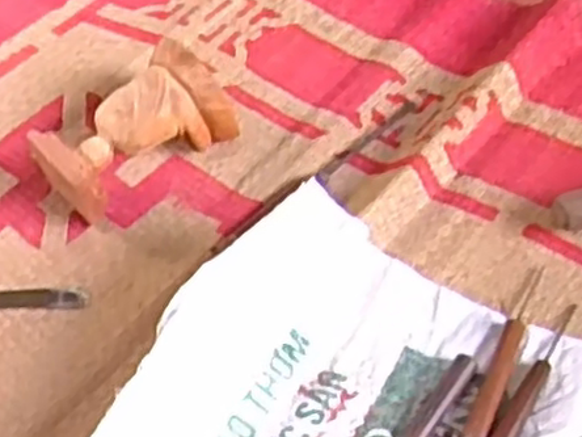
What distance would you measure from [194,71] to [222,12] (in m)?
0.20

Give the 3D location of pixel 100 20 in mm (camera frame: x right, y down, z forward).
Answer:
(-212, -219, 1002)

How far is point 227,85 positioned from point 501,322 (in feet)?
1.24

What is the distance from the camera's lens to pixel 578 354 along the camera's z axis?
2.314 feet

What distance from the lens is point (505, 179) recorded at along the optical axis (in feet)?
2.78

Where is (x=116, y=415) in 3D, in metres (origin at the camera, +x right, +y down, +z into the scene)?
(-0.125, 0.140, 0.627)

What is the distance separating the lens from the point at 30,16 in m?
1.01

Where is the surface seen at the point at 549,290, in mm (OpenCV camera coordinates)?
(213, 60, 753)

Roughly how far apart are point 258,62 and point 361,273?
318 millimetres

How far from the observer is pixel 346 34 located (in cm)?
96.6

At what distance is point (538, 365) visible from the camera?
700 millimetres

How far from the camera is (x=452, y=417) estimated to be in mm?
676

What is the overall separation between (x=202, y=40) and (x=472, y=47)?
282 mm

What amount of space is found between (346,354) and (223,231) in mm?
167

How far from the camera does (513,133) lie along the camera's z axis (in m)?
0.86

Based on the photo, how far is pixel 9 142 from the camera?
892 millimetres

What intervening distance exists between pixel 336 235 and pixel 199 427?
185 mm

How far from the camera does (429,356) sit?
0.72 m
